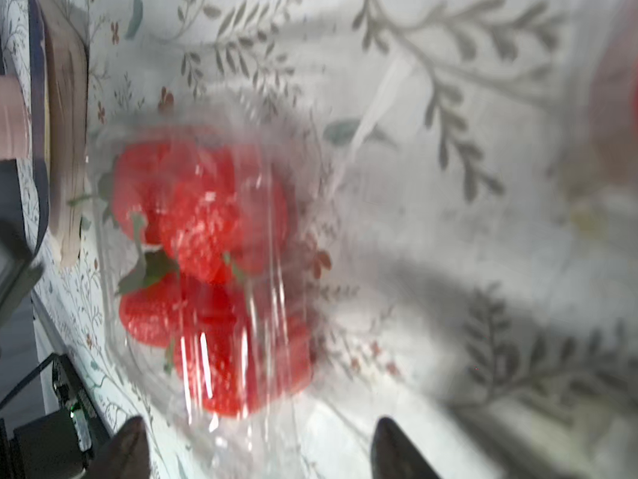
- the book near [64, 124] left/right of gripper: left
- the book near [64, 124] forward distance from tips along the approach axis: 213 mm
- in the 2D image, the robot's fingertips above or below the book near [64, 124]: below
